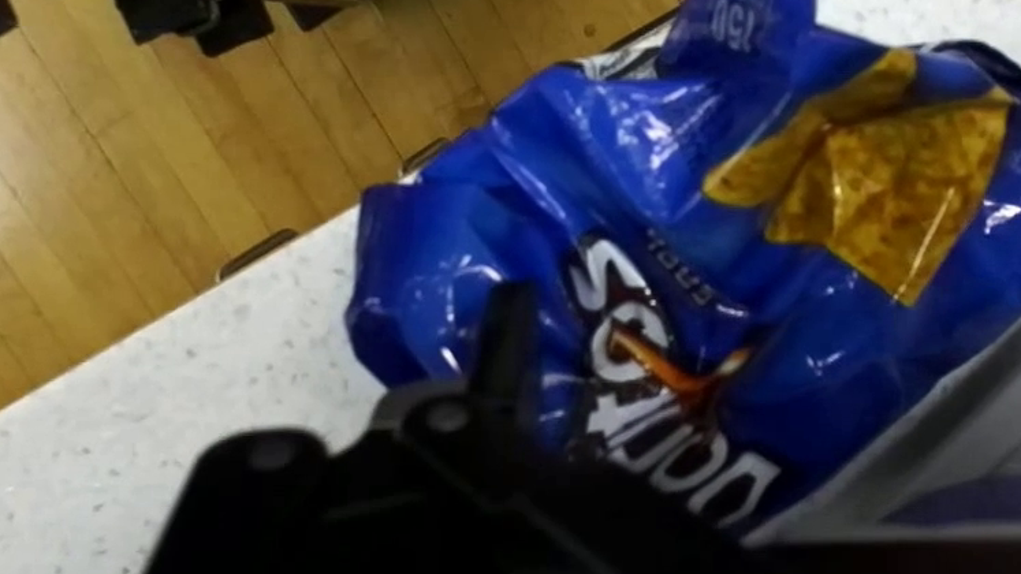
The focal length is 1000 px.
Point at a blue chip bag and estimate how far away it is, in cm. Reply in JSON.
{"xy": [785, 202], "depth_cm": 16.9}
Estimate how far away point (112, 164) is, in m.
1.110
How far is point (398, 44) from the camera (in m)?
1.067
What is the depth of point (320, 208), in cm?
110.6
